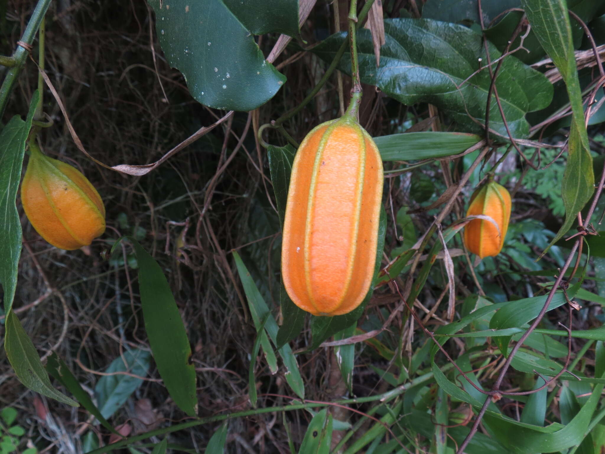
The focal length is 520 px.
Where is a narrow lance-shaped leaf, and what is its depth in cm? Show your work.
Location: (166, 333)
Edges: (135, 240), (190, 415)
Size in pixels = √((190 − 135)² + (415 − 240)²) = 183 px
Physical size ≈ 8.2 cm
Distance from the camera = focal length × physical size / size in pixels = 520 × 8.2 / 183 = 23.3 cm
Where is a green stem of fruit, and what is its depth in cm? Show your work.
Location: (41, 64)
Edges: (39, 120), (42, 17)
Size in pixels = √((42 − 39)² + (120 − 17)²) = 103 px
Physical size ≈ 3.7 cm
Distance from the camera = focal length × physical size / size in pixels = 520 × 3.7 / 103 = 18.7 cm
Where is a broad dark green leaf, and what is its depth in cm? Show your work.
Location: (443, 71)
Edges: (330, 37), (546, 104)
Size in pixels = √((546 − 330)² + (104 − 37)²) = 226 px
Physical size ≈ 8.6 cm
Distance from the camera = focal length × physical size / size in pixels = 520 × 8.6 / 226 = 19.8 cm
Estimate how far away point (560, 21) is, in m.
0.137
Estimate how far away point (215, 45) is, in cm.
16.4
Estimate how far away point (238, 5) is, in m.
0.162
